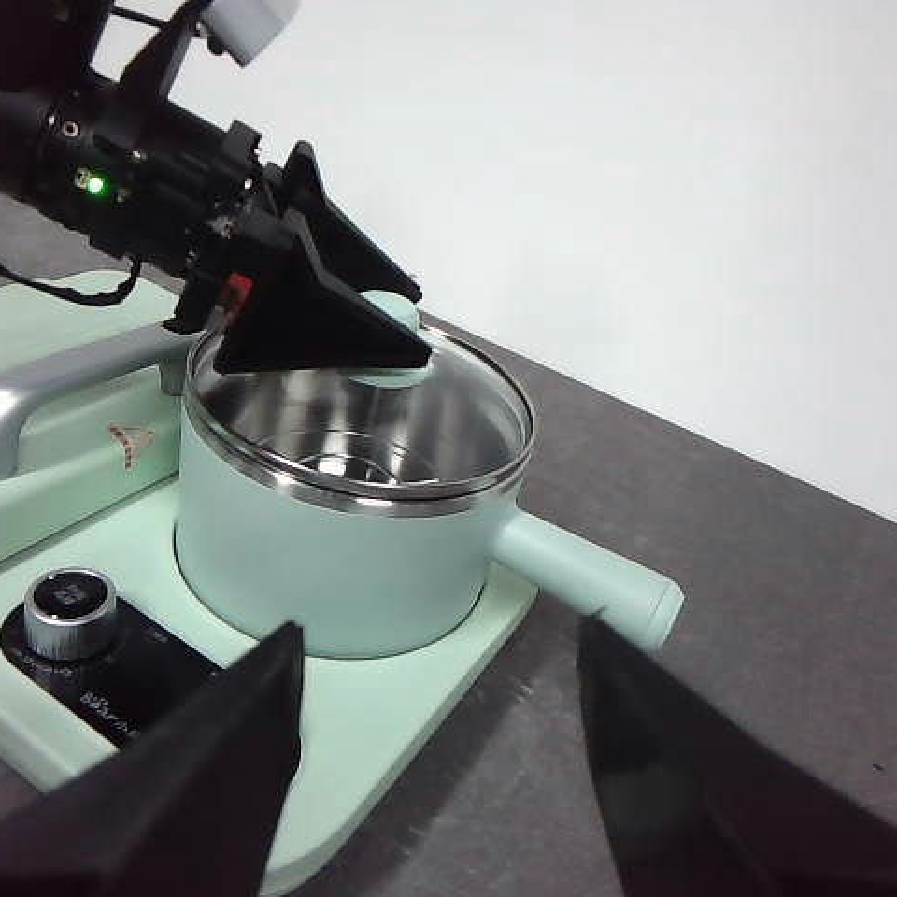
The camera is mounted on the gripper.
When passing the knob over to the lid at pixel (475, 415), does the object travel leftward in the photo? no
Suppose a robot drags the knob a little to the right. Relative to the image, is that away from the centre or toward the centre? toward the centre
